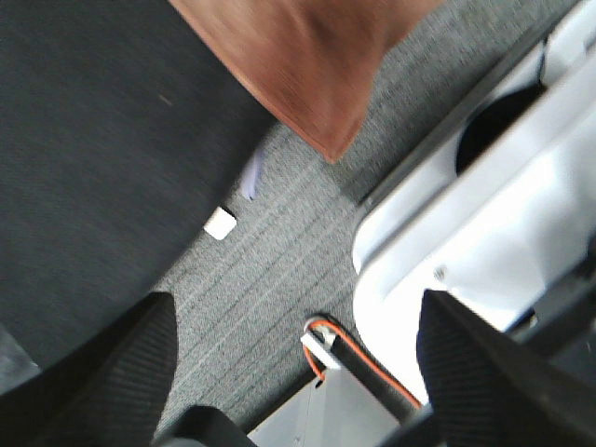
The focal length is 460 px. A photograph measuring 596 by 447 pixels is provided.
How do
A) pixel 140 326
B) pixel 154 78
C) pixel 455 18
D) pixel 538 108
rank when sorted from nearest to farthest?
pixel 140 326
pixel 154 78
pixel 538 108
pixel 455 18

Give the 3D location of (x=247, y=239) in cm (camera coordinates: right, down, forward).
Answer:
(-10.8, 8.1, 100.9)

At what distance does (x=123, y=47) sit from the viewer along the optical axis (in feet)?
0.74

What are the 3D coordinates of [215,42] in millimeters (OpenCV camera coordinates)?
(-38, -76, 218)

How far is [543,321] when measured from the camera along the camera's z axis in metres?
0.30

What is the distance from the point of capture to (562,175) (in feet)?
1.33

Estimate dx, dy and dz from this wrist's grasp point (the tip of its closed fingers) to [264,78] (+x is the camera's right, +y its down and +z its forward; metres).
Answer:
(-0.015, -0.091, 0.099)

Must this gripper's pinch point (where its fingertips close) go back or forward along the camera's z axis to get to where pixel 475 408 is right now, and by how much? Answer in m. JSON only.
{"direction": "back", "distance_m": 0.031}

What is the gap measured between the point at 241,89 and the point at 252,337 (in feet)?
2.98

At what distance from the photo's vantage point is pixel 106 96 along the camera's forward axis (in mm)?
231

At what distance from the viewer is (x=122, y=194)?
24.1cm

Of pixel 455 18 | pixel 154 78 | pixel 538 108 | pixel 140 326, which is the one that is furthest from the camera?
pixel 455 18

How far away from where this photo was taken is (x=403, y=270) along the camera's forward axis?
43.1 centimetres

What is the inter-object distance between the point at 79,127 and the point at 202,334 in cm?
90.6

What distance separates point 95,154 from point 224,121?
0.07m

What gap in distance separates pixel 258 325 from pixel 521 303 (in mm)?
710

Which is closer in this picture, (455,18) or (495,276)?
(495,276)

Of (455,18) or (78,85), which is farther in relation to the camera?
(455,18)

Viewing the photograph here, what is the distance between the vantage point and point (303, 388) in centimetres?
101.9

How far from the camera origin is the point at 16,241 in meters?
0.25

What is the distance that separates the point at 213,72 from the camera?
222 mm

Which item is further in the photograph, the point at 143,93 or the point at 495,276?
the point at 495,276

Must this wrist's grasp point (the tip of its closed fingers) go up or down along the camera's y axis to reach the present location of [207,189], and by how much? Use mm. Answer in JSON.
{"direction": "up", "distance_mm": 39}

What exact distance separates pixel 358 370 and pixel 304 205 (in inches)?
15.04

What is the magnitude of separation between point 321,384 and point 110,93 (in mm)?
838

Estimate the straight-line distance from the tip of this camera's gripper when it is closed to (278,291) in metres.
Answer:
0.92

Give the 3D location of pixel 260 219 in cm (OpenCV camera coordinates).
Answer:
(-7.8, 3.5, 99.6)
